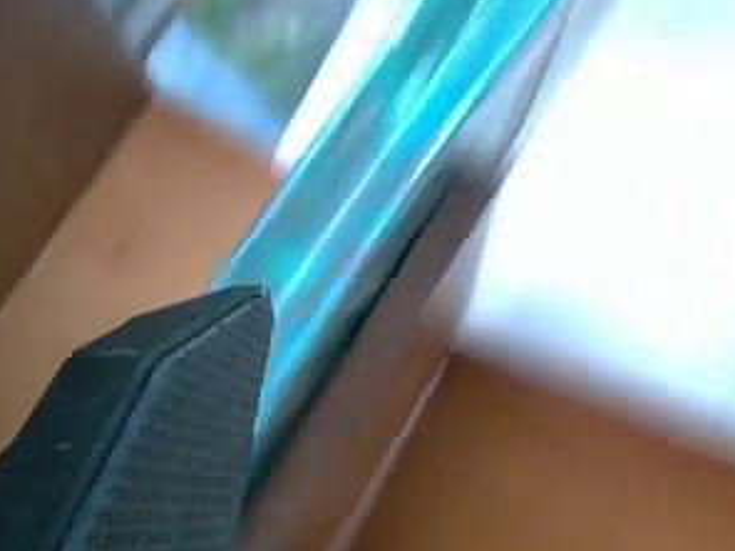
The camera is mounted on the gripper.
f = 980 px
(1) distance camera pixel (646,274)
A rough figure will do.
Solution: 39 cm.
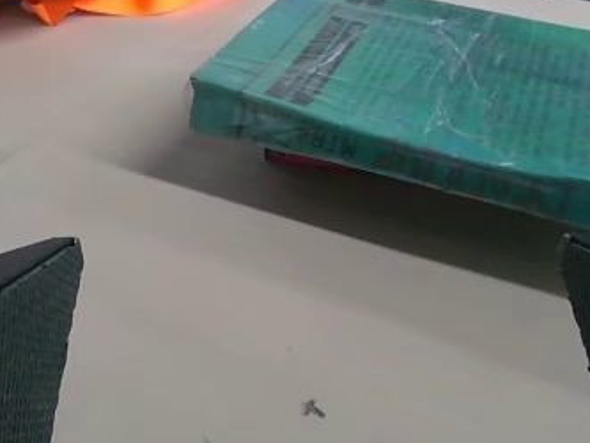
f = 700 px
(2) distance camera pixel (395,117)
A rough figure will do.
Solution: 30 cm.
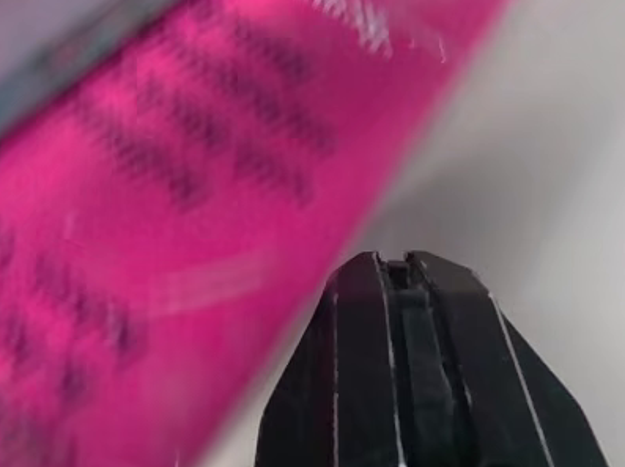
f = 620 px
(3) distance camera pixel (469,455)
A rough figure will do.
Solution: 6 cm.
